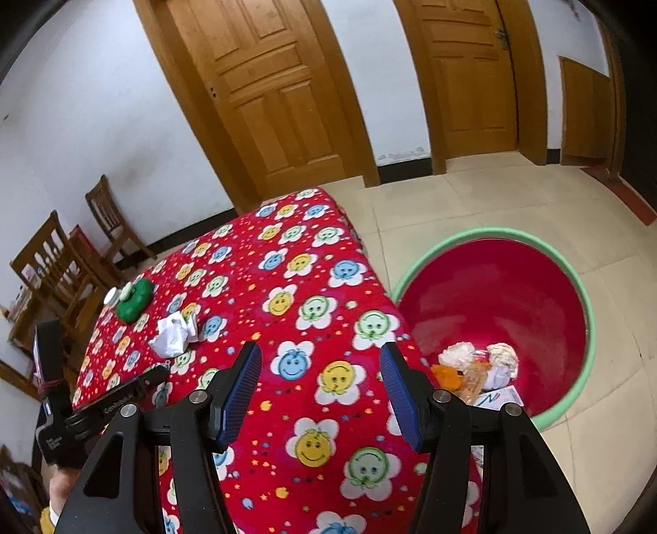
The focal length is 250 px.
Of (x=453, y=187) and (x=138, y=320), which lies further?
(x=453, y=187)

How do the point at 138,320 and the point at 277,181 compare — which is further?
the point at 277,181

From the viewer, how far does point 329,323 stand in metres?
0.22

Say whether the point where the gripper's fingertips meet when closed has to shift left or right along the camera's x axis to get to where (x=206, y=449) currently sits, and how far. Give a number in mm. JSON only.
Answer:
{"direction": "left", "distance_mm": 34}

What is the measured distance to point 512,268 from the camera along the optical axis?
0.27m

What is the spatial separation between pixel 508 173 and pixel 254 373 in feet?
5.96

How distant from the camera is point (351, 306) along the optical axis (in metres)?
0.22

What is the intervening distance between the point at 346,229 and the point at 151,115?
66.39 inches

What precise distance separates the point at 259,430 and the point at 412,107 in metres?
1.53

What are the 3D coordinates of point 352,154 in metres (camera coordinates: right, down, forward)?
(0.199, -0.841, 1.527)

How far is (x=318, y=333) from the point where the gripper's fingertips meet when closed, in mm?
86

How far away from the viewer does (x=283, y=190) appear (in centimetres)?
175.3

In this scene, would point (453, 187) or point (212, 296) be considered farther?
point (453, 187)

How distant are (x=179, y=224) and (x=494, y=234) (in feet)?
6.68

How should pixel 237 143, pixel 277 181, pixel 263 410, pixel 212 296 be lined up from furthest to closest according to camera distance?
pixel 277 181
pixel 237 143
pixel 212 296
pixel 263 410

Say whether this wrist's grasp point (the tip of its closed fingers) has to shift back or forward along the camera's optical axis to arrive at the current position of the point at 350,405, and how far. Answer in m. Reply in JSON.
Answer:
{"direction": "forward", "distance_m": 0.033}

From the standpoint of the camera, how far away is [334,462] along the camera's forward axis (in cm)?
13.6

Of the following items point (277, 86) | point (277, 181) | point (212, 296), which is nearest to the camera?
point (212, 296)

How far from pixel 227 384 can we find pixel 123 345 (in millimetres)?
367

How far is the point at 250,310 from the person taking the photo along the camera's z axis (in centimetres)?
26.3

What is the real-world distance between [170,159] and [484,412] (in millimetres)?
1877

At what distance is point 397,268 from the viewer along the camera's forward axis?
100.0 cm

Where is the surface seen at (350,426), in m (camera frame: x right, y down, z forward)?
(0.019, 0.098, 0.151)

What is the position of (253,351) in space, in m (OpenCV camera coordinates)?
(-0.031, 0.031, 0.107)

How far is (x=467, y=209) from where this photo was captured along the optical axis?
43.44 inches

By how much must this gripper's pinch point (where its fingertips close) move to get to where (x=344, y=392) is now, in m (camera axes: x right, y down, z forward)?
(0.014, 0.044, 0.042)

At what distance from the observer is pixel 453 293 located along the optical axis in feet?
1.07
